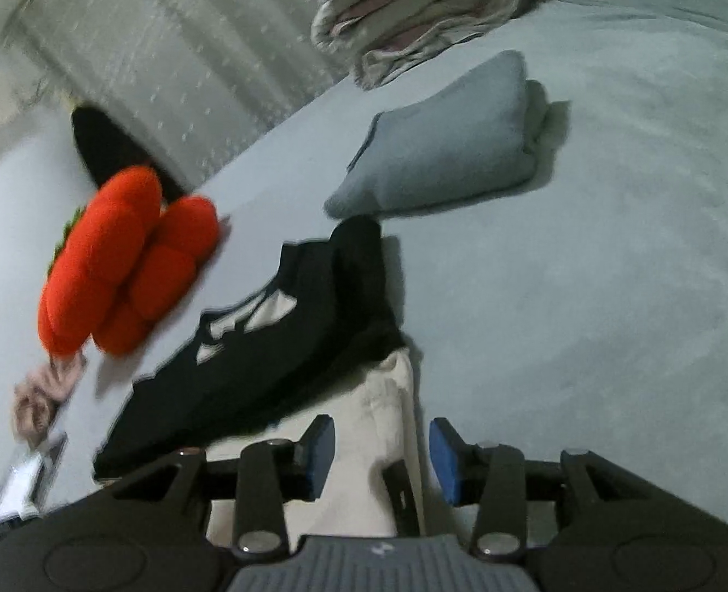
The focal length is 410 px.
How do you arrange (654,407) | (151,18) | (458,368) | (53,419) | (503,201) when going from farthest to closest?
1. (151,18)
2. (53,419)
3. (503,201)
4. (458,368)
5. (654,407)

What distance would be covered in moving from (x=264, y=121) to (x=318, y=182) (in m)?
1.80

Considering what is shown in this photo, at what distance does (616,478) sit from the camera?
6.7 centimetres

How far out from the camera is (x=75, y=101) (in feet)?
6.18

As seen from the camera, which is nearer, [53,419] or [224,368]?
[224,368]

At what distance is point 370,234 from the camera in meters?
0.30

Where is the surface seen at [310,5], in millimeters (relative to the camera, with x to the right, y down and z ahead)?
(-290, -1489, 1693)

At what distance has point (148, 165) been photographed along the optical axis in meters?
2.15

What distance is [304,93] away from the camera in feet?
6.55

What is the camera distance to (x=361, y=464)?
0.595 ft

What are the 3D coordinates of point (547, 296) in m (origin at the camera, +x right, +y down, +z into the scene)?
(0.093, -0.001, 0.194)

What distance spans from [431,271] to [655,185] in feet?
0.51

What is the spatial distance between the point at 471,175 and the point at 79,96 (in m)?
2.75

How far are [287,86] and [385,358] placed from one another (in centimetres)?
213.8

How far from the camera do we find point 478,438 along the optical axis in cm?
16.5

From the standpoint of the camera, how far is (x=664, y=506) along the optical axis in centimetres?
5.1

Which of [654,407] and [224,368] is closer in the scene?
[654,407]

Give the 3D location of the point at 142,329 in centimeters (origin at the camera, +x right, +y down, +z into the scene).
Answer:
(-36.6, 4.9, 60.2)

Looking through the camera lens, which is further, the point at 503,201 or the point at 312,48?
the point at 312,48

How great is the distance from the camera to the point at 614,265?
178 millimetres

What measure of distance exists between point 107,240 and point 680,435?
64.4 cm

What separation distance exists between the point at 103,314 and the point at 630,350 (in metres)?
0.66

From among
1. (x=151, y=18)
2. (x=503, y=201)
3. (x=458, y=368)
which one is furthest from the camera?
(x=151, y=18)
